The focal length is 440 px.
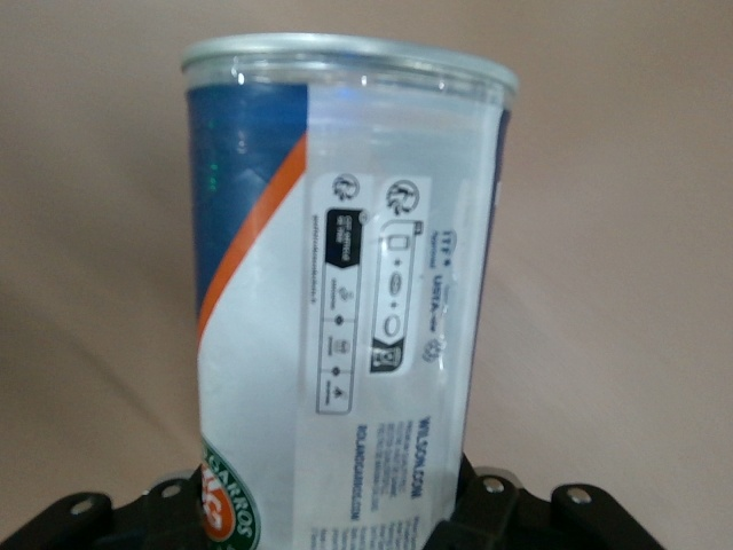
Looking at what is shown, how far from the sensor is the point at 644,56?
0.782 feet

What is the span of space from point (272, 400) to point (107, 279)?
208mm

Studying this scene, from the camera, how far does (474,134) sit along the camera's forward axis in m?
0.091

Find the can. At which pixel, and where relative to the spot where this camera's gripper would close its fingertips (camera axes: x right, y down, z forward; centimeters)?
[344, 285], offset (0.6, -5.8, -7.6)

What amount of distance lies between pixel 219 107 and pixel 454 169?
0.047 metres

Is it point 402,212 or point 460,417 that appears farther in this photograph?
point 460,417

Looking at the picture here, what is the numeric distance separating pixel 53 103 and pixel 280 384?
24.3 cm

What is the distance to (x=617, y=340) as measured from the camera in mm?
257

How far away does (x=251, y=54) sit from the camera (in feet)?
0.261

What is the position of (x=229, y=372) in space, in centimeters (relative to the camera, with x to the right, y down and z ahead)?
(-2.9, 2.0, 9.2)

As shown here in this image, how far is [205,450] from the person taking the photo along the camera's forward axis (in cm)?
10.1

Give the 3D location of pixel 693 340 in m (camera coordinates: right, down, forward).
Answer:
(0.190, 0.038, 0.257)

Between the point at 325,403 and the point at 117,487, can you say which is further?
the point at 117,487

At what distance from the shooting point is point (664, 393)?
261 mm

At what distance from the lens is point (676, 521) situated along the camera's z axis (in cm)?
27.0

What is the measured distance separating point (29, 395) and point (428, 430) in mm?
269

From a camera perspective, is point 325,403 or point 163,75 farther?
point 163,75

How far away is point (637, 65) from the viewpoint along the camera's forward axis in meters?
0.239
